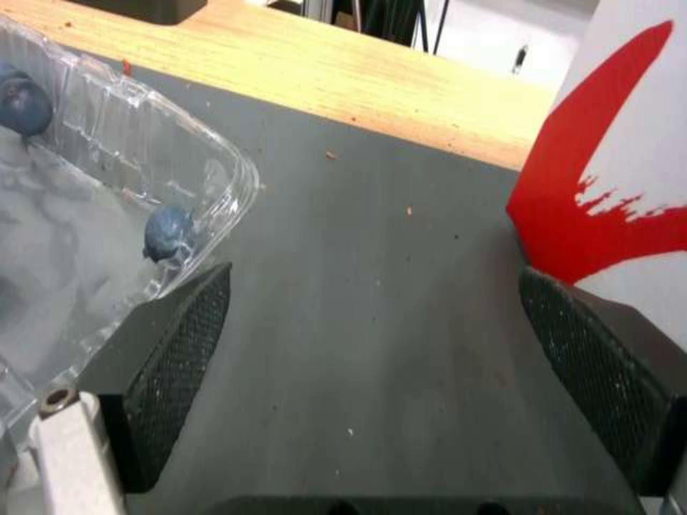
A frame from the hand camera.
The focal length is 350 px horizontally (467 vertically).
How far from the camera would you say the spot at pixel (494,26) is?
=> around 228.9 centimetres
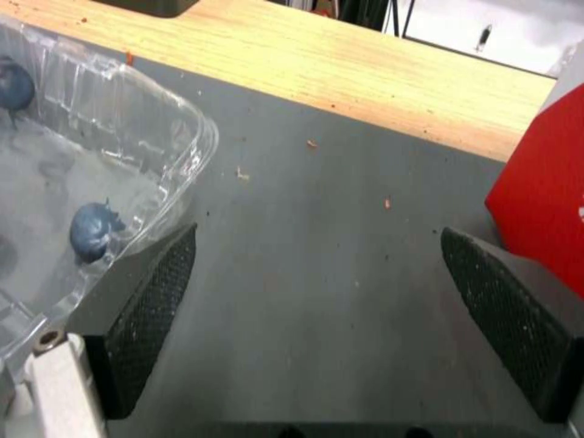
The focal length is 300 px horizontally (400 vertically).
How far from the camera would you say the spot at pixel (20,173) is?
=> around 15.4 centimetres
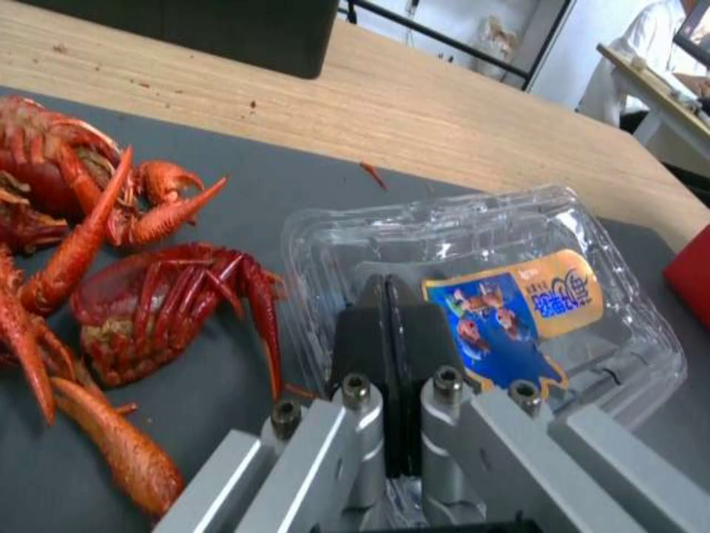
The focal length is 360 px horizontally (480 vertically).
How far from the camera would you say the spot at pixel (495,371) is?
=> around 16.2 centimetres
